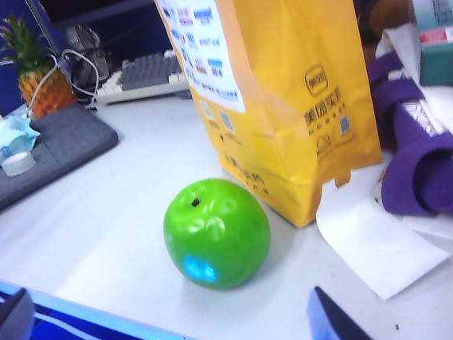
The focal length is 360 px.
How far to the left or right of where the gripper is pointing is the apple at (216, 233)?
15 mm right
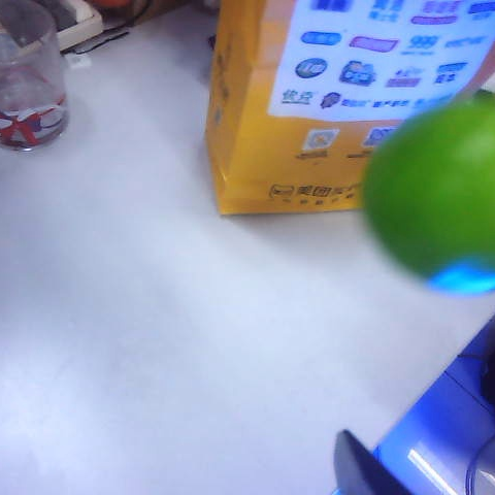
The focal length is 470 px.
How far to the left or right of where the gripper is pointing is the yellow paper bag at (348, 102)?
92 mm right
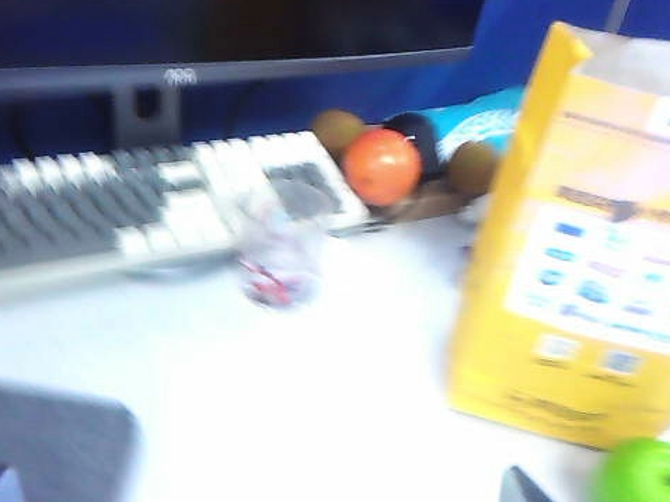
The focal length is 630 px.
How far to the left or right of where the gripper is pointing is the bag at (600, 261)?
176 mm right
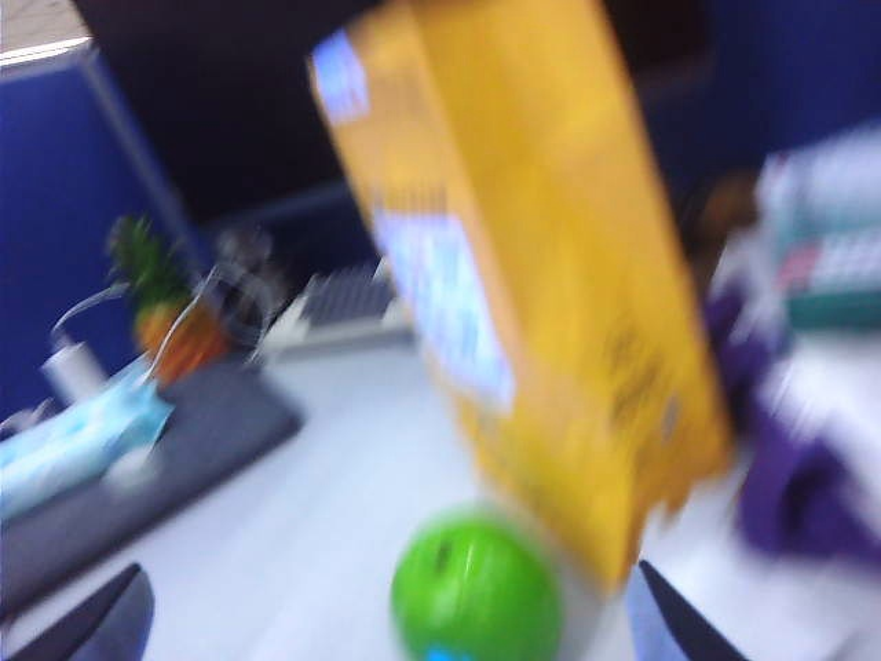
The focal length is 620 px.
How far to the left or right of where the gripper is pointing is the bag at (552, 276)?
51 mm right
